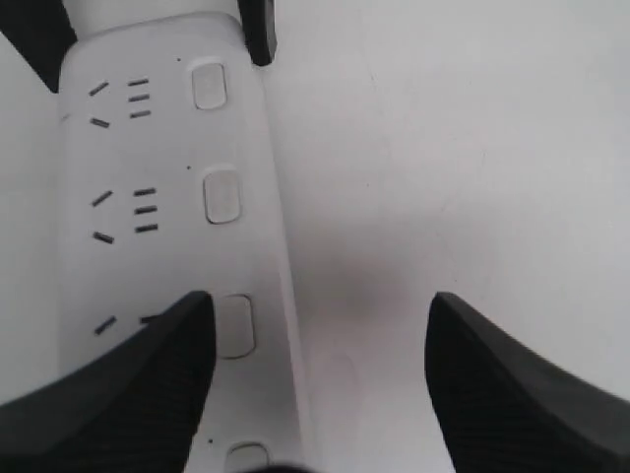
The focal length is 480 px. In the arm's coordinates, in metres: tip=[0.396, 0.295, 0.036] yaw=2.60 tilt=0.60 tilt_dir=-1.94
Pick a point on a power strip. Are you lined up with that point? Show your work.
Power strip: pixel (171, 214)
Spot straight below the gripper: (331, 346)
Offset right in the image ≈ -0.052 m
Offset up in the image ≈ 0.041 m
Image right, in the arm's axes = (cos(yaw), sin(yaw)) = (cos(2.60), sin(2.60)) = (-0.857, 0.516)
Image up, in the arm's axes = (-sin(yaw), cos(yaw)) = (-0.516, -0.857)
Move = offset right · image right + offset up · image up = -0.052 · (-0.857, 0.516) + 0.041 · (-0.516, -0.857) = (0.023, -0.062) m
Goal = tip + move = (0.396, 0.295) + (0.023, -0.062) = (0.419, 0.233) m
Distance to move = √(0.023² + (-0.062)²) = 0.066 m
Lined up (within 0.02 m)? 0.066 ≥ 0.02, so no
